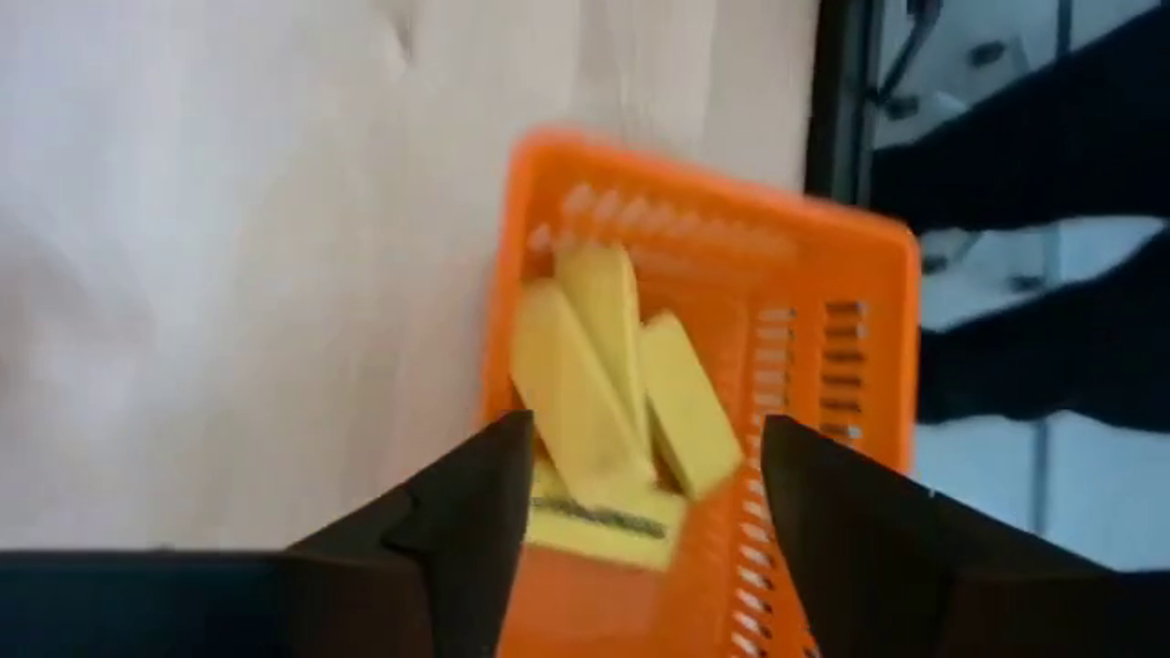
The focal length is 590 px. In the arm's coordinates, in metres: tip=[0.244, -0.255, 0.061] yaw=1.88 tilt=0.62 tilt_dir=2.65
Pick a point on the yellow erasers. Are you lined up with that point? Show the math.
Yellow erasers: at (606, 382)
Going straight down, the gripper lands at: (550, 422)
Offset right in the image ≈ 0.013 m
Offset up in the image ≈ 0.010 m
Image right, in the arm's axes = (cos(yaw), sin(yaw)) = (cos(1.88), sin(1.88)) = (-0.304, 0.953)
Image up, in the arm's axes = (-sin(yaw), cos(yaw)) = (-0.953, -0.304)
Move = offset right × image right + offset up × image up = 0.013 × (-0.304, 0.953) + 0.010 × (-0.953, -0.304) = (-0.013, 0.009) m
Goal = tip + move = (0.244, -0.255) + (-0.013, 0.009) = (0.231, -0.246) m
Distance to move = √((-0.013)² + 0.009²) = 0.016 m
Lined up (within 0.02 m)? 0.016 < 0.02, so yes
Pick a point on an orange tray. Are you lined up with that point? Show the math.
Orange tray: at (860, 366)
Going straight down, the gripper lands at: (550, 422)
Offset right in the image ≈ 0.087 m
Offset up in the image ≈ 0.014 m
Image right, in the arm's axes = (cos(yaw), sin(yaw)) = (cos(1.88), sin(1.88)) = (-0.304, 0.953)
Image up, in the arm's axes = (-sin(yaw), cos(yaw)) = (-0.953, -0.304)
Move = offset right × image right + offset up × image up = 0.087 × (-0.304, 0.953) + 0.014 × (-0.953, -0.304) = (-0.040, 0.079) m
Goal = tip + move = (0.244, -0.255) + (-0.040, 0.079) = (0.204, -0.176) m
Distance to move = √((-0.040)² + 0.079²) = 0.089 m
Lined up (within 0.02 m)? 0.089 ≥ 0.02, so no
